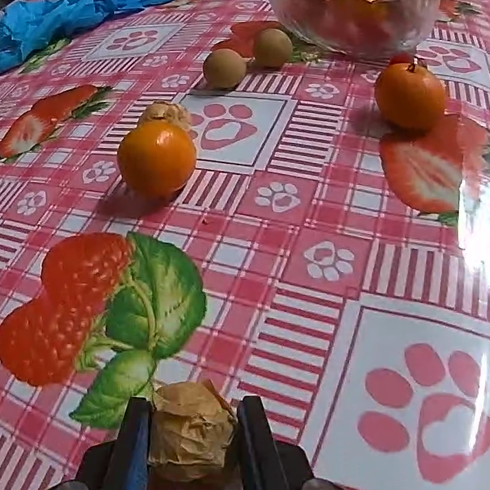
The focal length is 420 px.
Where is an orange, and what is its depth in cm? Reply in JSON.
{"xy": [158, 153], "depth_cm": 17.1}
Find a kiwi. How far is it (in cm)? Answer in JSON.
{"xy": [223, 69], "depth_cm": 22.2}
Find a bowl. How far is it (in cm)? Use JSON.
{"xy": [349, 25], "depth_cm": 20.6}
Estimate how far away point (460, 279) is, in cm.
13.6
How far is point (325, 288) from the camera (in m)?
0.149
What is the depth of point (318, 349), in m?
0.137
